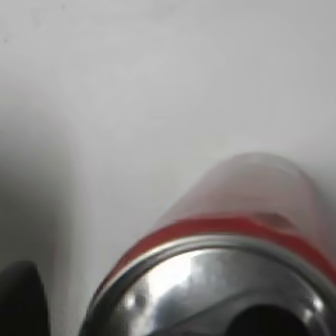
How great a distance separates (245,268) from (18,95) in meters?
0.187

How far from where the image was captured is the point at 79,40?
0.893 feet

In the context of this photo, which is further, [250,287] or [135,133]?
[135,133]

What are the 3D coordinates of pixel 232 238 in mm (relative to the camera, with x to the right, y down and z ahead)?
(12, 13, 116)

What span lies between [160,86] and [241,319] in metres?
0.165

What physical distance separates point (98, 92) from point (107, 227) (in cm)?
5.8

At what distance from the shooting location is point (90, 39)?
10.68 inches

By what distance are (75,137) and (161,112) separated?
0.039m

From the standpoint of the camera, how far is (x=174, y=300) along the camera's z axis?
0.119 meters

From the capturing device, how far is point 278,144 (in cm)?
25.9

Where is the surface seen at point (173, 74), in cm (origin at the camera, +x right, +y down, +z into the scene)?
(0.2, -3.9, 26.6)

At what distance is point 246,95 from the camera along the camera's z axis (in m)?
0.260

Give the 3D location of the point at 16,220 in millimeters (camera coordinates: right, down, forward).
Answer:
(-65, 23, 282)

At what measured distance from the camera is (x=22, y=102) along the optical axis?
0.278 meters

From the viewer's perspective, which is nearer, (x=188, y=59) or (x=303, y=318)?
(x=303, y=318)

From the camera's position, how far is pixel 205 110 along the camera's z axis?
26.4 cm

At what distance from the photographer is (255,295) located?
0.115m

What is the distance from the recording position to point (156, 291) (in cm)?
12.0

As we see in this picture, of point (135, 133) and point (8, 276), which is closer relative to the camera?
point (8, 276)

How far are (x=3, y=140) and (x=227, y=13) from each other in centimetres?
11.0
